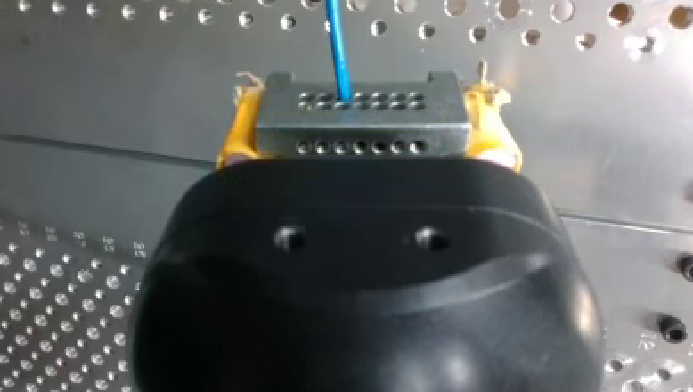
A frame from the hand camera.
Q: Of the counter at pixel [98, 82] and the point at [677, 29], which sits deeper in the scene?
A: the counter at pixel [98, 82]
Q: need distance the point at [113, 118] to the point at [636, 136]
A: approximately 24.3cm
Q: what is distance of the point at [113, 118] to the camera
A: approximately 27.5cm
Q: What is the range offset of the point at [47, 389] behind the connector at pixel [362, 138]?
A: approximately 24.6cm
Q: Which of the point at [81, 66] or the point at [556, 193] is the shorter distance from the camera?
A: the point at [556, 193]
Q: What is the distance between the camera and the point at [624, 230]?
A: approximately 22.5cm
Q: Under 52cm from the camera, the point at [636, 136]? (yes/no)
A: yes
